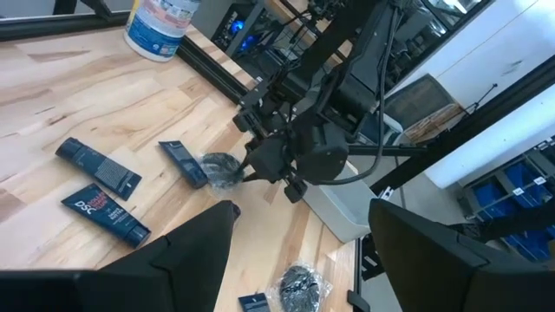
<question>Aligning with the cap located at <137, 235>. Lateral correction? Vertical correction?</question>
<answer>The planar move that aligns the end effector with the cap located at <137, 235> is 18.4 cm to the left and 14.9 cm down.</answer>
<question>The cap located at <137, 235>: how far in front of the fingers, along the direction the hand points?</question>
<answer>Measured along the approach axis, the fingertips are short of the cap located at <137, 235> by 19.2 cm.</answer>
